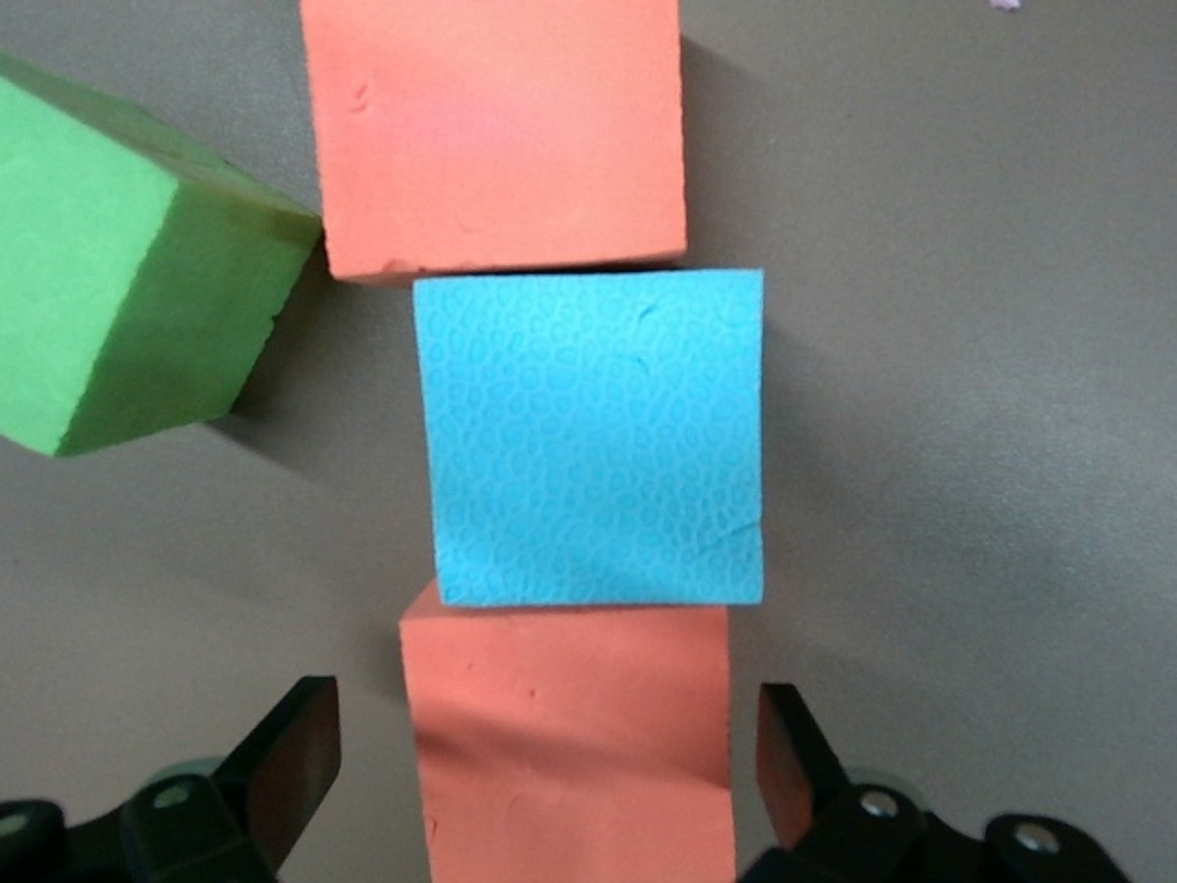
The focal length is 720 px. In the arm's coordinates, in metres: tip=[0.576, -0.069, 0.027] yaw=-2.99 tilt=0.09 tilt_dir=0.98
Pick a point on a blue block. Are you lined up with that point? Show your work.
Blue block: pixel (594, 400)
Spot straight below the gripper: (549, 718)
Offset right in the image ≈ 0.014 m
Offset up in the image ≈ 0.076 m
Image right, in the arm's axes = (cos(yaw), sin(yaw)) = (cos(-2.99), sin(-2.99)) = (-0.989, -0.151)
Image up, in the arm's axes = (-sin(yaw), cos(yaw)) = (0.151, -0.989)
Move = offset right * image right + offset up * image up = 0.014 * (-0.989, -0.151) + 0.076 * (0.151, -0.989) = (-0.002, -0.077) m
Goal = tip + move = (0.576, -0.069) + (-0.002, -0.077) = (0.574, -0.146) m
Length of the move = sqrt((-0.002)^2 + (-0.077)^2) = 0.077 m
Lined up (within 0.02 m)? 0.077 >= 0.02, so no
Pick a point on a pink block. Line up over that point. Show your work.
Pink block: pixel (571, 725)
Spot straight below the gripper: (549, 718)
Offset right in the image ≈ 0.008 m
Offset up in the image ≈ 0.014 m
Image right, in the arm's axes = (cos(yaw), sin(yaw)) = (cos(-2.99), sin(-2.99)) = (-0.989, -0.151)
Image up, in the arm's axes = (-sin(yaw), cos(yaw)) = (0.151, -0.989)
Move = offset right * image right + offset up * image up = 0.008 * (-0.989, -0.151) + 0.014 * (0.151, -0.989) = (-0.006, -0.015) m
Goal = tip + move = (0.576, -0.069) + (-0.006, -0.015) = (0.570, -0.084) m
Length of the move = sqrt((-0.006)^2 + (-0.015)^2) = 0.016 m
Lined up before the move (within 0.02 m)? 0.016 < 0.02, so yes
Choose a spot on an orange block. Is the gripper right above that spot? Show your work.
Orange block: pixel (504, 133)
Spot straight below the gripper: (549, 718)
Offset right in the image ≈ -0.001 m
Offset up in the image ≈ 0.121 m
Image right, in the arm's axes = (cos(yaw), sin(yaw)) = (cos(-2.99), sin(-2.99)) = (-0.989, -0.151)
Image up, in the arm's axes = (-sin(yaw), cos(yaw)) = (0.151, -0.989)
Move = offset right * image right + offset up * image up = -0.001 * (-0.989, -0.151) + 0.121 * (0.151, -0.989) = (0.019, -0.120) m
Goal = tip + move = (0.576, -0.069) + (0.019, -0.120) = (0.595, -0.189) m
Length of the move = sqrt(0.019^2 + (-0.120)^2) = 0.121 m
Lined up (within 0.02 m)? 0.121 >= 0.02, so no
